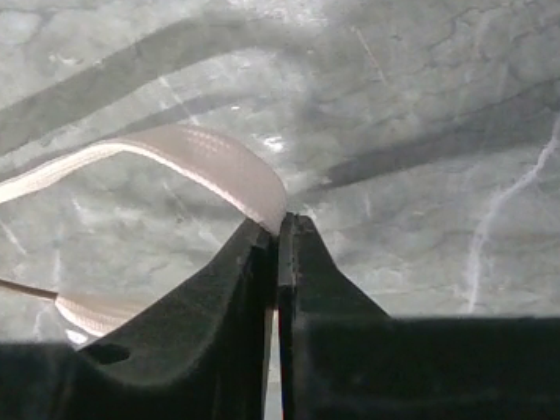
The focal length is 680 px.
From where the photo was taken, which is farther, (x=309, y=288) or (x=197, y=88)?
(x=197, y=88)

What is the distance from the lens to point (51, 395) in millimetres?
36

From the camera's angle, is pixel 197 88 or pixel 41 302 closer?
pixel 197 88

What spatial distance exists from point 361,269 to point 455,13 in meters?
0.081

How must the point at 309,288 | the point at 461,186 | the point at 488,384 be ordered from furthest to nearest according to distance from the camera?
the point at 461,186, the point at 309,288, the point at 488,384

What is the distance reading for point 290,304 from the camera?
0.097m

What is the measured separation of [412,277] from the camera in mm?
174

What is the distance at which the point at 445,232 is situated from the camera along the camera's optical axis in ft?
0.518

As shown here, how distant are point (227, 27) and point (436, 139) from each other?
0.047m

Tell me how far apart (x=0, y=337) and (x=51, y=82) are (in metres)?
0.159

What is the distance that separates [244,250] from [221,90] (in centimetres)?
4.0

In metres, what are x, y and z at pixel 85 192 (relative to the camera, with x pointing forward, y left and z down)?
(0.188, 0.053, -0.005)

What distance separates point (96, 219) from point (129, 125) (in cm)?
4.5

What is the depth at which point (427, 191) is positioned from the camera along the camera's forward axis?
0.149 meters

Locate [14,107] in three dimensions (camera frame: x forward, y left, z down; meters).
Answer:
(0.169, 0.065, -0.025)

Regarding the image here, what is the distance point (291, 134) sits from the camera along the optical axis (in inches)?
5.82

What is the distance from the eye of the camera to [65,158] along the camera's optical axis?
175mm

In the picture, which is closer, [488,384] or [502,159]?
[488,384]

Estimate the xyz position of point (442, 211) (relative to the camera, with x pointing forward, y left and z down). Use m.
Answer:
(0.152, -0.037, 0.000)

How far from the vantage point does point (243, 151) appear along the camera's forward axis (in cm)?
15.6

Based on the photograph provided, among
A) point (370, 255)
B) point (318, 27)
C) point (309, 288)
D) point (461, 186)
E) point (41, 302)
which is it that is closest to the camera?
point (309, 288)

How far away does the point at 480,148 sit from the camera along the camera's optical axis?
136 mm

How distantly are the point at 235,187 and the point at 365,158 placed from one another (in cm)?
3.0
